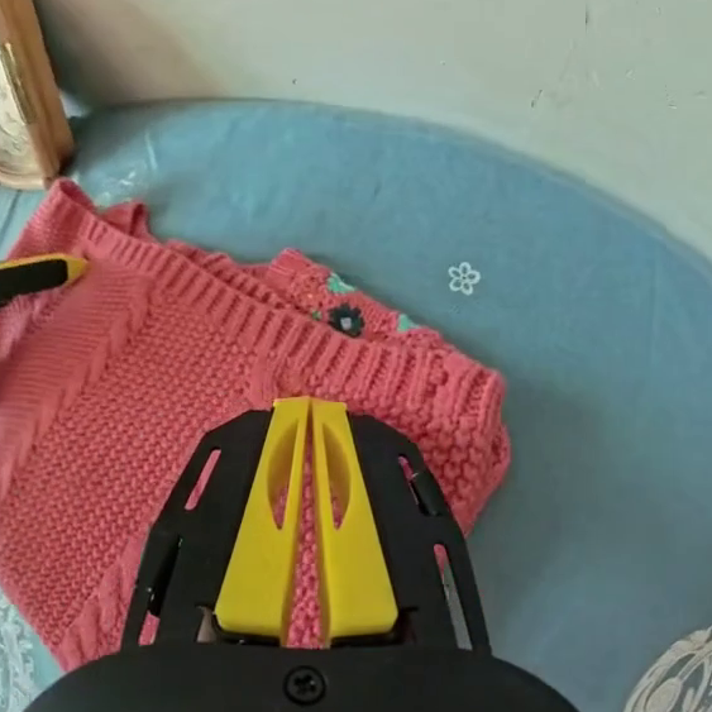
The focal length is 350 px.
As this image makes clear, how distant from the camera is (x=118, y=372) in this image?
0.213 meters

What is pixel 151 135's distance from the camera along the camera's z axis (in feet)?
1.105

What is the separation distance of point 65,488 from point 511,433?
0.292 m

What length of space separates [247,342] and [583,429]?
0.211 meters

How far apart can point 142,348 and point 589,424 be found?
295 millimetres

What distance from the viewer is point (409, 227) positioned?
9.49 inches

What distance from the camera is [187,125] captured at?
327 millimetres

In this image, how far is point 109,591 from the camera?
153mm

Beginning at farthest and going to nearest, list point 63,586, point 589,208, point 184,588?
point 589,208, point 63,586, point 184,588

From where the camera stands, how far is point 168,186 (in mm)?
301

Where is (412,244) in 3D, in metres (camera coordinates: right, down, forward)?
(0.039, -0.075, 0.237)

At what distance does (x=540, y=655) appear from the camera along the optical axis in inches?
6.04

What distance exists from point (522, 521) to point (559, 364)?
0.095 meters

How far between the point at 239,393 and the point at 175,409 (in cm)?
4.4

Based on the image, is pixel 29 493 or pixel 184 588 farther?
pixel 29 493

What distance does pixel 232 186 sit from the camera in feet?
0.926

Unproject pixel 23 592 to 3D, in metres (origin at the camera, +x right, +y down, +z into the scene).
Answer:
(-0.232, 0.158, 0.138)

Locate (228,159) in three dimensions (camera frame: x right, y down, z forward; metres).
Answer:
(-0.111, -0.186, 0.295)

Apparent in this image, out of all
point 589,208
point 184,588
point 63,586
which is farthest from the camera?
point 589,208

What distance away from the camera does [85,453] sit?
18.8cm

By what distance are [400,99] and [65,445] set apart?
0.385 metres

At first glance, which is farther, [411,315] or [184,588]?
[411,315]
